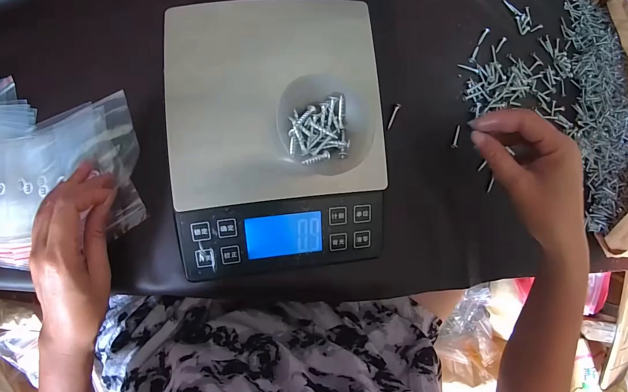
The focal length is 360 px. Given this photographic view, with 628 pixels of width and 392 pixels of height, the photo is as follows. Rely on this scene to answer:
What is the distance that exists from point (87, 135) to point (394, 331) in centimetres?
36.1

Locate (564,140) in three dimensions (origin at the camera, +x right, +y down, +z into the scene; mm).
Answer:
(172, -46, 200)

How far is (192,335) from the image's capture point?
330mm

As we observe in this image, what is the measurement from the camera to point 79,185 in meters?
0.227

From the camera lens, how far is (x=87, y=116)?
24.8cm

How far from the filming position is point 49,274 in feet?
0.580

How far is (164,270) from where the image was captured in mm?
269

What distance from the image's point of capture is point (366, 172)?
268mm

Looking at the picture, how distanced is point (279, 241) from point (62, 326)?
17.9 cm

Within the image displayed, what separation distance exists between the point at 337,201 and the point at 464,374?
1.447ft

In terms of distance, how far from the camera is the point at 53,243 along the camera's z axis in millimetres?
179

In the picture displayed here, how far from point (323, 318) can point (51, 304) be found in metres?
0.274

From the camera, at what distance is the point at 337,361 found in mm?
306

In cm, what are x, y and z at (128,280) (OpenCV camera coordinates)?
(-15.7, 6.7, 26.5)

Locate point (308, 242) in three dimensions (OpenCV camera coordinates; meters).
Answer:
(-0.004, 0.037, 0.279)

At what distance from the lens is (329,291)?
0.982 feet
